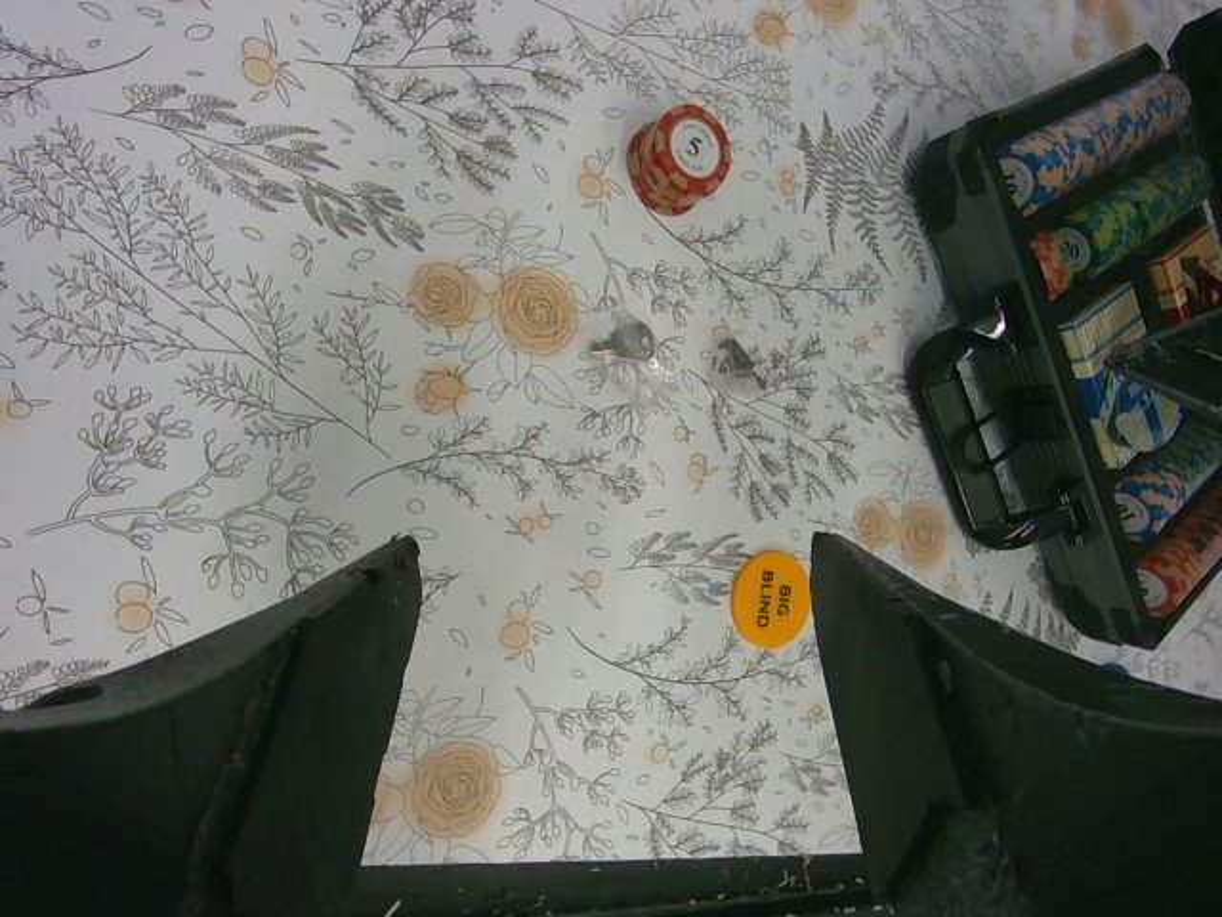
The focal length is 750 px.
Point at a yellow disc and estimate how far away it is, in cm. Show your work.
Location: (770, 600)
Opposite edges: (771, 551), (771, 648)
Span in the image = 648 - 551 = 97 px
Physical span: about 4.9 cm
Depth = focal length * physical span / span in the image = 750 * 4.9 / 97 = 37.9 cm
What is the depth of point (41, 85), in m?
0.24
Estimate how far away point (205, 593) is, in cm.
26.3
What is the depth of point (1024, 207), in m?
0.40
